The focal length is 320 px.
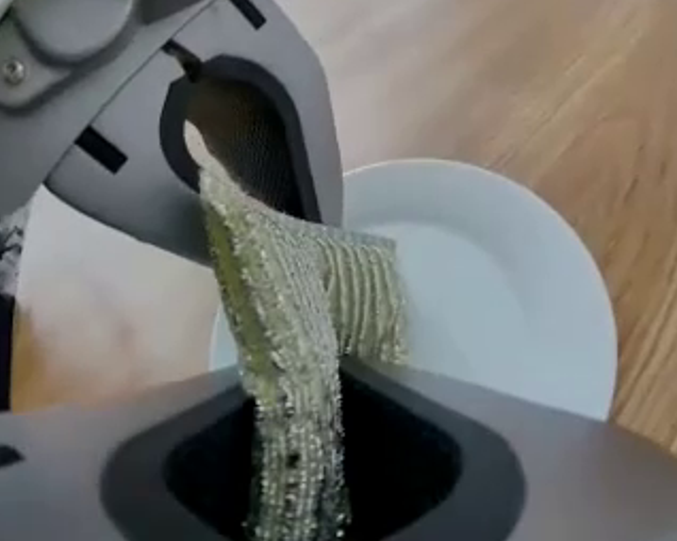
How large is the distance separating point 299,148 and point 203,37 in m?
0.055

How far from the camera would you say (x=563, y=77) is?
17.5 cm

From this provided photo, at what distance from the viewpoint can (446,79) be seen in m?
0.214

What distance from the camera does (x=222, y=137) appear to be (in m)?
0.125

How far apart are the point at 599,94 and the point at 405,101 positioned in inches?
5.49

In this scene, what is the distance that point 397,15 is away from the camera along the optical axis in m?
0.269

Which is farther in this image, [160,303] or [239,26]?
[160,303]

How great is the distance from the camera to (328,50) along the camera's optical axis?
0.918ft

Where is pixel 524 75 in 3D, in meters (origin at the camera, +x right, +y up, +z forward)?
(0.140, 0.136, 0.189)

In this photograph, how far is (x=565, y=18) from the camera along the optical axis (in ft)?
0.629

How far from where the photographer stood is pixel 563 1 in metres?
0.199

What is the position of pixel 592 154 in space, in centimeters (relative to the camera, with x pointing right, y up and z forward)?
(15.1, 6.1, 15.3)

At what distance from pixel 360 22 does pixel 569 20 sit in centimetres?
21.3

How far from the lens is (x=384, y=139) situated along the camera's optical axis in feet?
0.702

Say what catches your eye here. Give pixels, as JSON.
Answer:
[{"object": "plate", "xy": [501, 282]}, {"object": "greenish knitted cloth", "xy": [288, 371]}]

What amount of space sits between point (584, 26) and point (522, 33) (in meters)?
0.056
